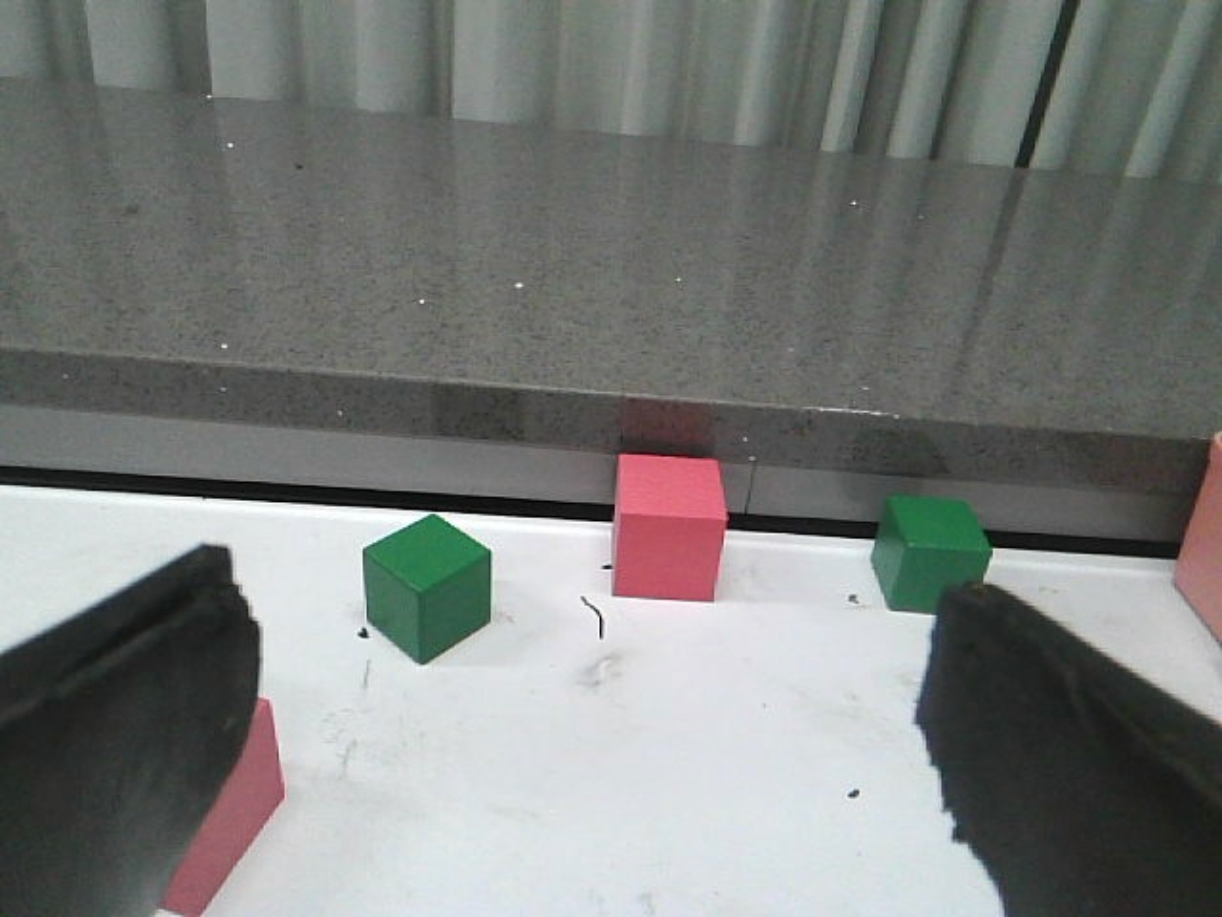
Side to side, the width of the green cube is about 6.5 cm.
The green cube has a depth from the camera of 52.1 cm.
